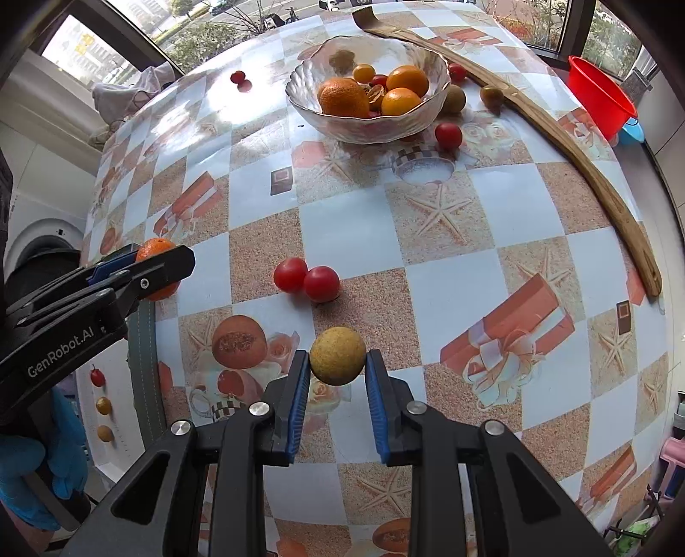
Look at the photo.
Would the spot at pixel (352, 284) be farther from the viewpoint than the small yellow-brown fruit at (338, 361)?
yes

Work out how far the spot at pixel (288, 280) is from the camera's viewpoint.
6.6 in

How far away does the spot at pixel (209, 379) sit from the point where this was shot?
7.5 in

